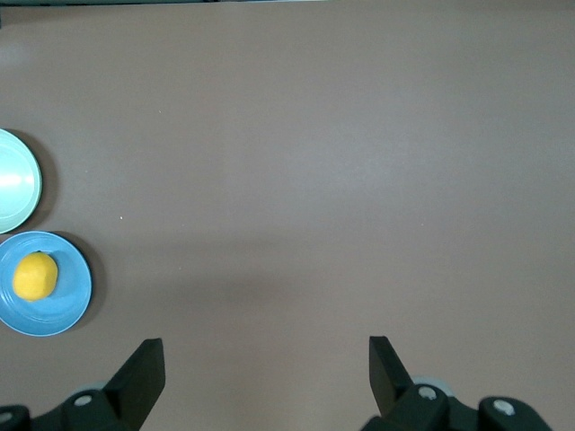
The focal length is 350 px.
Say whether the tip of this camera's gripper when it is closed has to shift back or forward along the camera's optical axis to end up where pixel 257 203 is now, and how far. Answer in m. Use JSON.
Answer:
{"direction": "forward", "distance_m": 0.481}

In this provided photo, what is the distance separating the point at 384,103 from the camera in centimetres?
62.6

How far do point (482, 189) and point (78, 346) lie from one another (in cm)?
82.4

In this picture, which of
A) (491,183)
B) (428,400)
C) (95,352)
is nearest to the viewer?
(428,400)

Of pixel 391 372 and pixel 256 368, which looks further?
pixel 256 368

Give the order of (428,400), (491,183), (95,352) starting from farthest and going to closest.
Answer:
1. (95,352)
2. (491,183)
3. (428,400)

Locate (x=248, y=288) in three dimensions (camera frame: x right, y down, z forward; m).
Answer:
(-0.078, 0.136, 0.657)

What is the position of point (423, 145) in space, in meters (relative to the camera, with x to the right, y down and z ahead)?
(0.243, -0.129, 0.630)

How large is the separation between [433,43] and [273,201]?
0.40 m

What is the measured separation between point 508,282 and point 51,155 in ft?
2.91

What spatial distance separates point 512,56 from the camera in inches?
24.22

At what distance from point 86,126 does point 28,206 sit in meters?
0.18

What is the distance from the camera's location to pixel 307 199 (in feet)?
2.10

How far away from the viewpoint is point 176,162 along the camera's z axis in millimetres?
642

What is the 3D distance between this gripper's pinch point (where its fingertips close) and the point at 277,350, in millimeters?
538

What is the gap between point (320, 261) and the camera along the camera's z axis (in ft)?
2.13

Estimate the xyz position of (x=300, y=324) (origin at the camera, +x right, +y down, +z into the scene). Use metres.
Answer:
(0.020, 0.205, 0.660)

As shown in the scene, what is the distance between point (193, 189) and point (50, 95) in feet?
1.04

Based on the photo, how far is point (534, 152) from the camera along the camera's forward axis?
0.63 m

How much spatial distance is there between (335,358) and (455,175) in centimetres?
40.9

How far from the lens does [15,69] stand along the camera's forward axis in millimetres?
637

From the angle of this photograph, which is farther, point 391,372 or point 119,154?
point 119,154

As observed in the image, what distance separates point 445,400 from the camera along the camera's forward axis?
0.10m

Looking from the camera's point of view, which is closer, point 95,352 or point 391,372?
point 391,372

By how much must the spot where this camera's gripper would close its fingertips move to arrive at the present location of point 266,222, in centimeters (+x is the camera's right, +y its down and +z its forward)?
(-3.3, -5.0, 48.3)

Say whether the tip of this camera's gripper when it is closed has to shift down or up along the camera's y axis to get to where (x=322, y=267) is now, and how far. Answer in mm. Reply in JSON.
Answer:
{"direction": "down", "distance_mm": 34}

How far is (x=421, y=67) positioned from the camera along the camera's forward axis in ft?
2.03
